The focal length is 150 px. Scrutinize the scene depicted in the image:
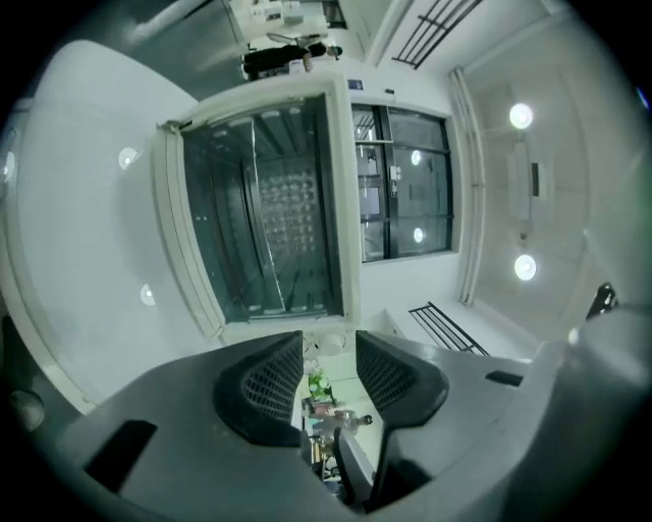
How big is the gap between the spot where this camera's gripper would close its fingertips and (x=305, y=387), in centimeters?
71.6

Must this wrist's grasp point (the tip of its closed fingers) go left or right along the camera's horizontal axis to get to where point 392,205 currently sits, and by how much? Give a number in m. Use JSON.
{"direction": "right", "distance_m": 1.341}

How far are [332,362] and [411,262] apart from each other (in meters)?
3.440

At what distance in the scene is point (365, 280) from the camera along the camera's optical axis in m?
3.186

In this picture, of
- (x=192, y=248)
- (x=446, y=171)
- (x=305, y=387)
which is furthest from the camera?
(x=446, y=171)

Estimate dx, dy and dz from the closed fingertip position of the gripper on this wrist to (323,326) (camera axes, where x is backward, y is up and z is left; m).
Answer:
(-0.109, -0.048, 0.015)

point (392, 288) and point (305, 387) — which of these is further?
point (392, 288)

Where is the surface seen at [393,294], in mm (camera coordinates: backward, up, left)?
(-3338, -803, -1502)

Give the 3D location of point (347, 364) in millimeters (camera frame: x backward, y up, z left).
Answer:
(-4026, -3125, -576)

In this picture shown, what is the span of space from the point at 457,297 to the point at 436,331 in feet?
5.997

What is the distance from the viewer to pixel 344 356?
3.896 metres

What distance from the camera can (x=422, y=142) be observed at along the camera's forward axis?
8.817 ft

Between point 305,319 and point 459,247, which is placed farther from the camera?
point 459,247

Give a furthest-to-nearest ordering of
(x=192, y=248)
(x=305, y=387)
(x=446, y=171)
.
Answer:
(x=446, y=171) > (x=305, y=387) > (x=192, y=248)

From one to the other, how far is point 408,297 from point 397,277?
25.16 inches

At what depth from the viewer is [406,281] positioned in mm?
3294

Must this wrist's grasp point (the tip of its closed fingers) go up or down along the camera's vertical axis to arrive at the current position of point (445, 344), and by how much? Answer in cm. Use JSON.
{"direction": "down", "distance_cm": 155.8}

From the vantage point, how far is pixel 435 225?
3320 mm

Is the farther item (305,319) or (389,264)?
(389,264)

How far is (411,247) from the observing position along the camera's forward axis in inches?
133.92

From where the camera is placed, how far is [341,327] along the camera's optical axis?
22.1 centimetres

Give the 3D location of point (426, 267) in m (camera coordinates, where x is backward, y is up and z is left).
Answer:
(-3.253, -0.195, -2.294)

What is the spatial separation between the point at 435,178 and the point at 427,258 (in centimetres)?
191.9

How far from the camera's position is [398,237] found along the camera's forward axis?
10.740 ft

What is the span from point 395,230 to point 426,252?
1.138 m

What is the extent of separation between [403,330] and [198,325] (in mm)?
3269

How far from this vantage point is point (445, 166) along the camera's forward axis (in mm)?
2888
